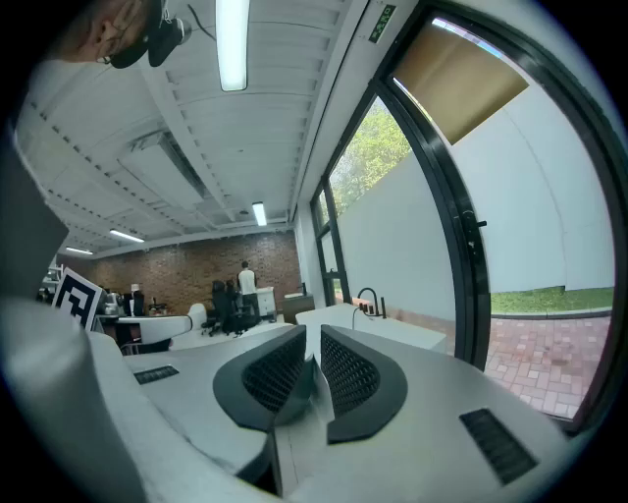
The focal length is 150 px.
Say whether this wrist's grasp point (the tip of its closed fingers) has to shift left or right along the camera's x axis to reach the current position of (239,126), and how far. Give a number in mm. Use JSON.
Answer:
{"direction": "left", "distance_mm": 1246}

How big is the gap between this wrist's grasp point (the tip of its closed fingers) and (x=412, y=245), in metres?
1.525

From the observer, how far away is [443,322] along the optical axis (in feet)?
3.119

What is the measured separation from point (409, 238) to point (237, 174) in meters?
3.682

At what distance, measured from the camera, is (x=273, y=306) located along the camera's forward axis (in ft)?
15.292

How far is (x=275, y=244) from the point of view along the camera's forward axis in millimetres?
5861

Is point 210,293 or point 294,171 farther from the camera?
point 210,293

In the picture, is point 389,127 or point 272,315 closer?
point 389,127

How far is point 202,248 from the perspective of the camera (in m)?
5.213

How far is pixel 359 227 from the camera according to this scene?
7.103 feet

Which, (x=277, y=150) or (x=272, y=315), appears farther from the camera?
(x=272, y=315)

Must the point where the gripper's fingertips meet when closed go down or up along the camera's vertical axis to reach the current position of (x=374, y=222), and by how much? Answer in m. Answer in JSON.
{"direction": "up", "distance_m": 0.413}

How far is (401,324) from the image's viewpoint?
1221 millimetres

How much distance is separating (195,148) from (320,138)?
2269 millimetres

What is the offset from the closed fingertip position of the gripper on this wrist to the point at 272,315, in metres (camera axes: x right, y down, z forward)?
(-1.355, 2.111, 4.443)

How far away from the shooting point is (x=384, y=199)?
1587 millimetres

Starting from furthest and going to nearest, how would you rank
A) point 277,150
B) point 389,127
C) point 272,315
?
point 272,315
point 277,150
point 389,127

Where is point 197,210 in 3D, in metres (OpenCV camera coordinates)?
(-3.569, -1.218, 3.795)

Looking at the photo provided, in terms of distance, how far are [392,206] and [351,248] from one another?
1.104m

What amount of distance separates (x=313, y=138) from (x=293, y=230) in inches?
164.03

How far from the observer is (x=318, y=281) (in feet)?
12.943

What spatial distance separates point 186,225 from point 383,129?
6.800m

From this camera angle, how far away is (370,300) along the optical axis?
2.011 metres

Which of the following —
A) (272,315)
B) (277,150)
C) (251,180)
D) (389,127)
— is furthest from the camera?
(272,315)

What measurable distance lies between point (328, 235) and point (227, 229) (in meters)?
4.387

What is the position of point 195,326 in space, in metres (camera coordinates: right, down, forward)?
(-4.084, 2.649, 3.982)

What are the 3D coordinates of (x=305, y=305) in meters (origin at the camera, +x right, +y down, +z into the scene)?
(-0.142, 0.977, 2.541)
